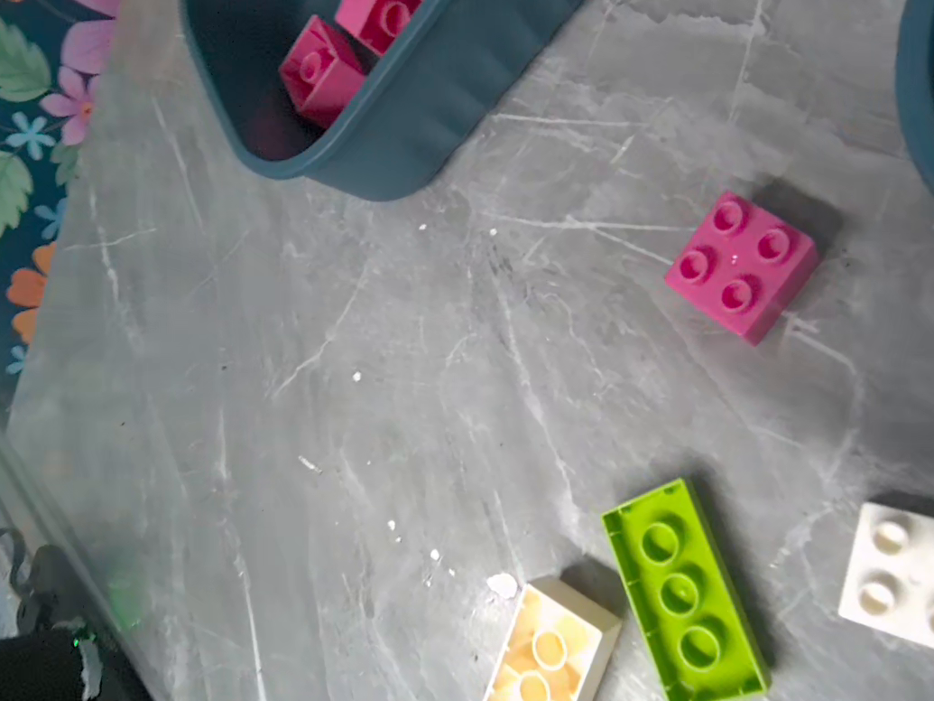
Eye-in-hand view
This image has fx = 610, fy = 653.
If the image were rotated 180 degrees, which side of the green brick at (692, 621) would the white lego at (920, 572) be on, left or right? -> left
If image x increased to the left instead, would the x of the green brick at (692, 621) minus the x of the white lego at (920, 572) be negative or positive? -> positive
